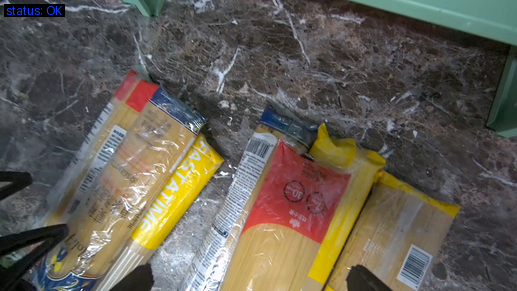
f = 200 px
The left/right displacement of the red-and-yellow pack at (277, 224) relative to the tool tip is 3 cm to the right.
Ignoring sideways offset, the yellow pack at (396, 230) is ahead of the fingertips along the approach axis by 10 cm.
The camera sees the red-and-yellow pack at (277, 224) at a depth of 19 cm.
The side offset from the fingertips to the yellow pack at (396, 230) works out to 16 cm to the right.
